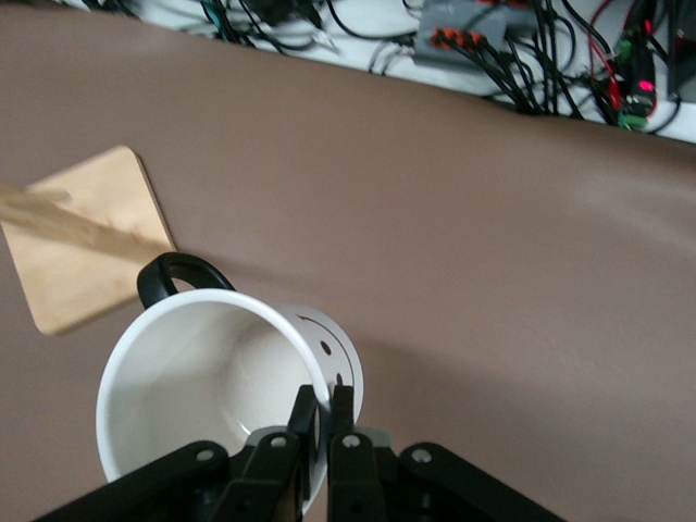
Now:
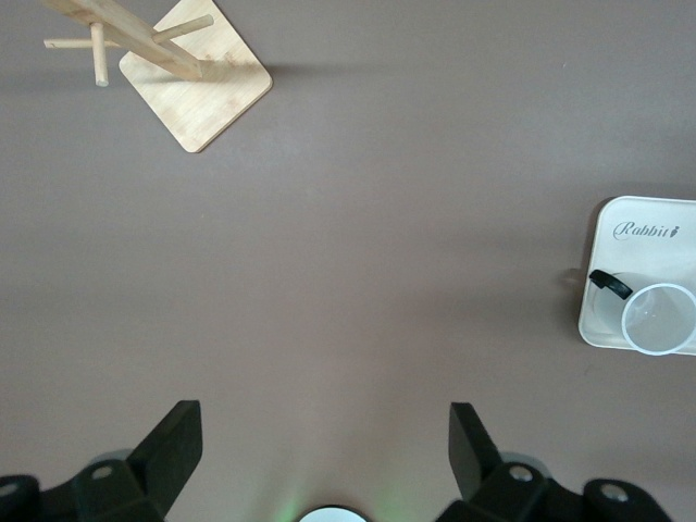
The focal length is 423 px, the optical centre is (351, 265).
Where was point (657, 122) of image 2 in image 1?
[673, 440]
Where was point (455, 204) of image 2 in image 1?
hidden
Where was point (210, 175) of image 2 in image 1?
[59, 369]
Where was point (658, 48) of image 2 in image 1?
[670, 344]
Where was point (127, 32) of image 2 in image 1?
out of view
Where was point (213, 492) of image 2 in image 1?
out of view
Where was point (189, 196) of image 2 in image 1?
[19, 390]
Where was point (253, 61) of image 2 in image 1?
[164, 242]
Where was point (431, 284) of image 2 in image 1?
out of view
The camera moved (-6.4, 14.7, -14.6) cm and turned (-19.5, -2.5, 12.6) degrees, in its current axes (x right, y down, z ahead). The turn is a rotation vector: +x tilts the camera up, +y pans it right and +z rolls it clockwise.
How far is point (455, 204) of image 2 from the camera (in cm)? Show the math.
Match in image 1: hidden, so can't triangulate
Depth ≈ 60.1 cm
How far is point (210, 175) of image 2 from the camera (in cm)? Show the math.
Match in image 1: (59, 369)
Lens distortion: small
Without the rotation = (59, 369) rotated by (19.5, 2.5, -12.6) degrees = (110, 278)
Shift in y = 278 - 175 = 103 px
Pixels from centre = 278 - 265 = 13 px
Depth = (focal length × move down - pixels from centre × move ahead) / shift = (423 × 14.7 - 13 × (-14.6)) / 103 = (6218.1 - (-189.8)) / 103 = 6407.9 / 103 = 62.2 cm
